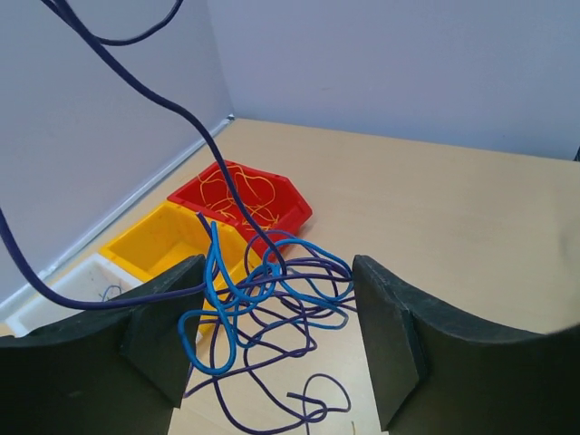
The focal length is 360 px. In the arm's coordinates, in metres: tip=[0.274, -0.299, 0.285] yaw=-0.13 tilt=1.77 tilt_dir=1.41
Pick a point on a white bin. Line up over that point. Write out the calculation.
White bin: pixel (41, 309)
Where the gripper would land: below the picture
Gap right in the picture: about -0.316 m
Gap up in the picture: about 0.148 m
Picture right, in the arm's axes = (cos(yaw), sin(yaw)) = (cos(-0.13), sin(-0.13)) = (0.992, -0.130)
Picture up, in the arm's axes = (-sin(yaw), cos(yaw)) = (0.130, 0.992)
Move = gap right * picture right + gap up * picture up = -0.316 * (0.992, -0.130) + 0.148 * (0.130, 0.992) = (-0.294, 0.188) m
Target = tip + move = (0.274, -0.299) + (-0.294, 0.188) = (-0.020, -0.111) m
Distance to move = sqrt((-0.294)^2 + 0.188^2) = 0.349 m
Lined up before moving (within 0.02 m)? 0.349 >= 0.02, so no
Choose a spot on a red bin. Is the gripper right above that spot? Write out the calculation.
Red bin: pixel (292, 218)
Where the gripper would land: below the picture
Gap right in the picture: about -0.023 m
Gap up in the picture: about 0.299 m
Picture right, in the arm's axes = (cos(yaw), sin(yaw)) = (cos(-0.13), sin(-0.13)) = (0.992, -0.130)
Picture up, in the arm's axes = (-sin(yaw), cos(yaw)) = (0.130, 0.992)
Move = gap right * picture right + gap up * picture up = -0.023 * (0.992, -0.130) + 0.299 * (0.130, 0.992) = (0.016, 0.300) m
Target = tip + move = (0.274, -0.299) + (0.016, 0.300) = (0.290, 0.001) m
Distance to move = sqrt(0.016^2 + 0.300^2) = 0.300 m
Lined up (within 0.02 m)? 0.300 >= 0.02, so no
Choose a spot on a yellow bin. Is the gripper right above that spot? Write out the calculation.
Yellow bin: pixel (137, 249)
Where the gripper would land: below the picture
Gap right in the picture: about -0.242 m
Gap up in the picture: about 0.256 m
Picture right, in the arm's axes = (cos(yaw), sin(yaw)) = (cos(-0.13), sin(-0.13)) = (0.992, -0.130)
Picture up, in the arm's axes = (-sin(yaw), cos(yaw)) = (0.130, 0.992)
Move = gap right * picture right + gap up * picture up = -0.242 * (0.992, -0.130) + 0.256 * (0.130, 0.992) = (-0.207, 0.285) m
Target = tip + move = (0.274, -0.299) + (-0.207, 0.285) = (0.067, -0.014) m
Distance to move = sqrt((-0.207)^2 + 0.285^2) = 0.352 m
Lined up (within 0.02 m)? 0.352 >= 0.02, so no
